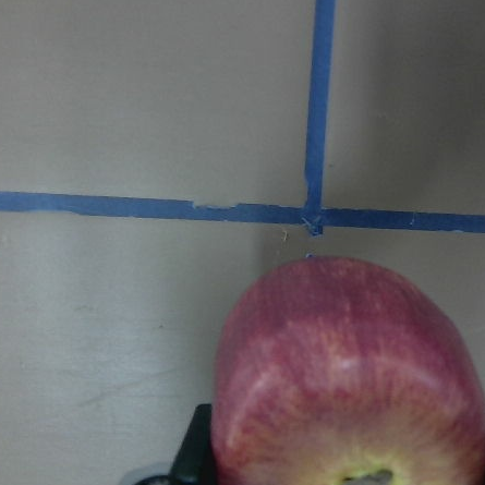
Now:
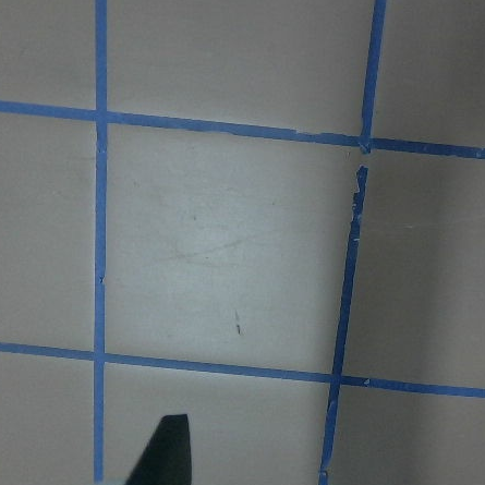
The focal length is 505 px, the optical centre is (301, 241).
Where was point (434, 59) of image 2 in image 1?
[420, 75]
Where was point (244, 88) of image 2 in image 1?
[94, 133]
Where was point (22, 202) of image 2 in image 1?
out of view
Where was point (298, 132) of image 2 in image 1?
[196, 204]
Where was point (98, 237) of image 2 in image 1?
out of view
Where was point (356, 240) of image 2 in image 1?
hidden
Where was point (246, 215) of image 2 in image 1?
[116, 349]
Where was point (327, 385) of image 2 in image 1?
out of view
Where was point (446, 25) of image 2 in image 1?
[436, 19]
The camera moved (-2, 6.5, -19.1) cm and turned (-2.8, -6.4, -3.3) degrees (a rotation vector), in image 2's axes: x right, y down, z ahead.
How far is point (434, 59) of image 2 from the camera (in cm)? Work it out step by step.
Match in image 1: (420, 75)
Lens distortion: small
Corrected for the turn = (420, 75) rotated by (2.8, 6.4, 3.3) degrees = (495, 50)
Parallax in x = 495 - 434 = 61 px
Pixels from centre = 495 - 301 = 194 px
Depth = (focal length × move right - pixels from centre × move ahead) / parallax = (505 × (-2) - 194 × (-19.1)) / 61 = (-1010 - (-3705.4)) / 61 = 2695.4 / 61 = 44.2 cm
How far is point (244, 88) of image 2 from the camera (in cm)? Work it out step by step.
Match in image 1: (94, 133)
Lens distortion: small
Corrected for the turn = (94, 133) rotated by (2.8, 6.4, 3.3) degrees = (162, 102)
Parallax in x = 162 - 244 = -82 px
Pixels from centre = 162 - 301 = -139 px
Depth = (focal length × move right - pixels from centre × move ahead) / parallax = (505 × (-2) - (-139) × (-19.1)) / (-82) = (-1010 - 2654.9) / (-82) = -3664.9 / (-82) = 44.7 cm
